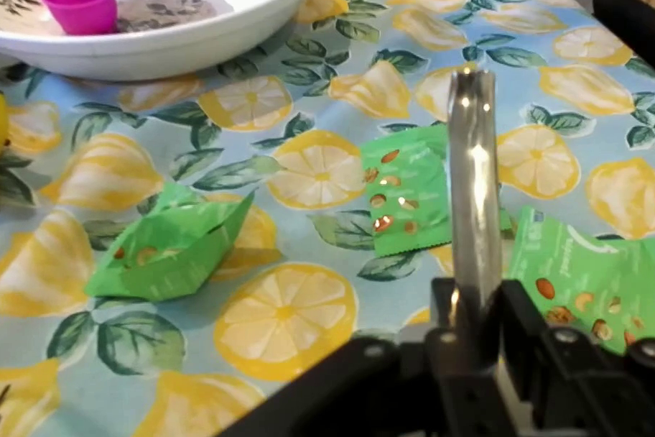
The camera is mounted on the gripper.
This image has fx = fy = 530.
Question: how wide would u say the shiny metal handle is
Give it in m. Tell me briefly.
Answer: The shiny metal handle measures 0.014 metres across.

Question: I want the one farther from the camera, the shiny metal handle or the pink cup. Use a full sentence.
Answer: In terms of distance to the camera, between the shiny metal handle and the pink cup the larger belongs to the pink cup.

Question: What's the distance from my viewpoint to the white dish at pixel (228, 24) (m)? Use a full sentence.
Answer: The white dish at pixel (228, 24) lies at roughly 0.390 metres from the camera.

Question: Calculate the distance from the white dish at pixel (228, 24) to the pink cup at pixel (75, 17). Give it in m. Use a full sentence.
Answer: The real-world distance between the white dish at pixel (228, 24) and the pink cup at pixel (75, 17) is approximately 0.170 metres.

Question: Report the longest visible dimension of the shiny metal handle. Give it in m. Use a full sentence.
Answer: End to end, the shiny metal handle spans about 0.079 metres.

